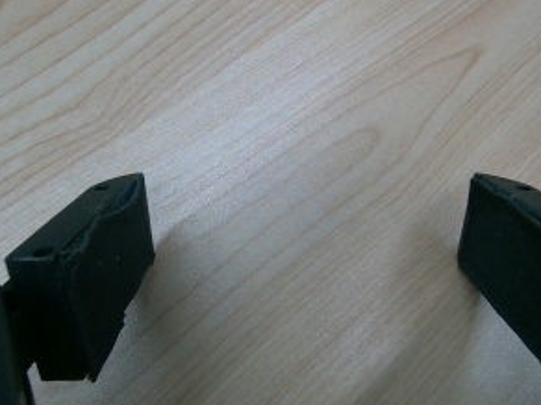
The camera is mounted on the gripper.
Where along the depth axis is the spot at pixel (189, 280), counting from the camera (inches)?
3.9 in.

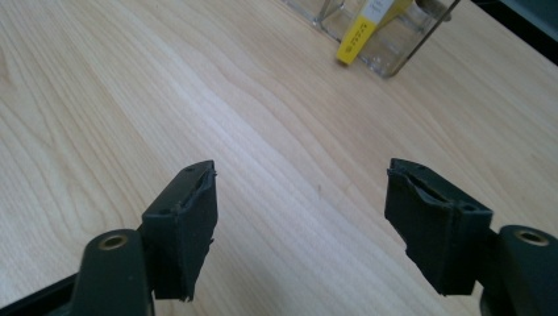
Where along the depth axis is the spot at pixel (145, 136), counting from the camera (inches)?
6.3 in.

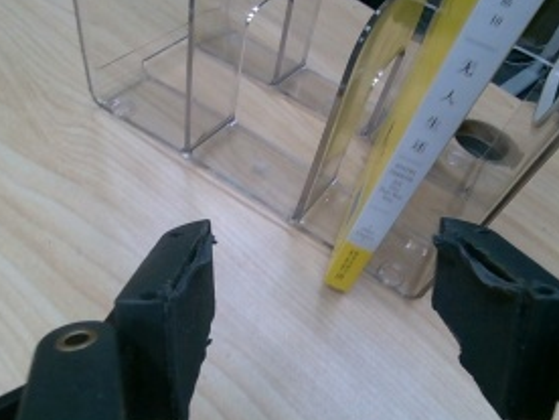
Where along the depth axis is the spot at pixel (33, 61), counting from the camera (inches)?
12.1 in.

